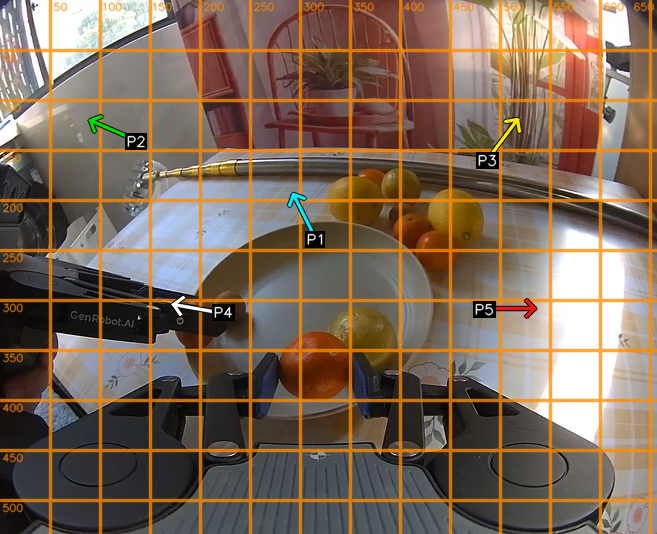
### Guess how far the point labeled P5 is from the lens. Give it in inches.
About 8.4 in

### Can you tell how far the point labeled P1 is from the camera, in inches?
About 16.4 in

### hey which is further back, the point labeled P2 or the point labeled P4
The point labeled P2

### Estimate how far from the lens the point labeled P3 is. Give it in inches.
About 20.9 in

